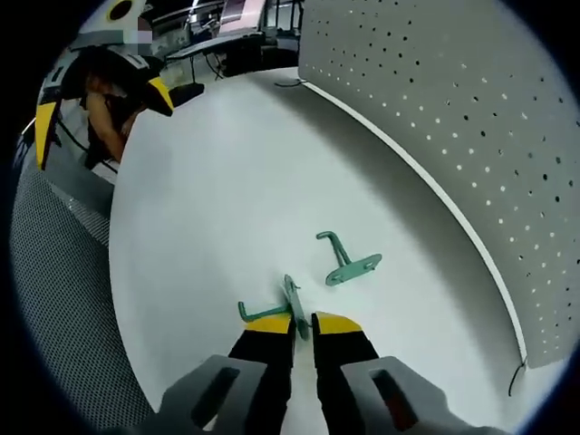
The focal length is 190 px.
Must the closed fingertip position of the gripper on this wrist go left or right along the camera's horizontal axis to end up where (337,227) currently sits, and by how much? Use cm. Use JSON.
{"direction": "right", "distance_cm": 1.9}

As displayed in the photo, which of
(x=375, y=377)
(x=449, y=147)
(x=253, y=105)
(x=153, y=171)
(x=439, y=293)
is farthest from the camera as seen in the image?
(x=253, y=105)

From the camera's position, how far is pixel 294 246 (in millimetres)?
148

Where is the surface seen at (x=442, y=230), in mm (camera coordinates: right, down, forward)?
(152, 9, 166)

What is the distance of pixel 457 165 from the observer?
0.15 m

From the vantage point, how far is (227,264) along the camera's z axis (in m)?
0.14

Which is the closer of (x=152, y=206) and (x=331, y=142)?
(x=152, y=206)

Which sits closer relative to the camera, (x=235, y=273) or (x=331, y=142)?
(x=235, y=273)

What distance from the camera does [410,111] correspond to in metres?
0.18

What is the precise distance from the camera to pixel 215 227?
151mm

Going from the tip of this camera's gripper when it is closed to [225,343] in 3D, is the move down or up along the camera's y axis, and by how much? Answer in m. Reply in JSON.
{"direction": "down", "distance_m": 0.028}

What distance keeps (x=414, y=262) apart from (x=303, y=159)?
0.15 metres

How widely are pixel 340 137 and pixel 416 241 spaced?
6.29 inches

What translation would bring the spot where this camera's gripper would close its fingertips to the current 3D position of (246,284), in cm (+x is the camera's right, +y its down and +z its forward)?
(-5.1, -1.1, 0.2)

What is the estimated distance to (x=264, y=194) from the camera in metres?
0.17

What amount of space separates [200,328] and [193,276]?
4.1 cm

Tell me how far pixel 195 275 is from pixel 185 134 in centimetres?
21.5

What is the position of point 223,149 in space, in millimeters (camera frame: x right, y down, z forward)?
(-94, -88, 205)

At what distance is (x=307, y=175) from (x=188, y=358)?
194 millimetres

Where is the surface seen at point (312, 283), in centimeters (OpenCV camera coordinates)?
(0.8, 4.4, 13.4)

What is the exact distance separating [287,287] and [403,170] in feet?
0.63

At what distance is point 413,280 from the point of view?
137 mm

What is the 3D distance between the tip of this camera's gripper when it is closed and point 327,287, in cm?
1.2

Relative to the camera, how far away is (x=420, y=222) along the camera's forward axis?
0.556 feet

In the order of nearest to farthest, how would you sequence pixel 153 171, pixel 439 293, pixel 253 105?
pixel 439 293 < pixel 153 171 < pixel 253 105

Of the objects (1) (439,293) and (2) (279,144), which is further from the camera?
(2) (279,144)

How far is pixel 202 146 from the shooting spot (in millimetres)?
208
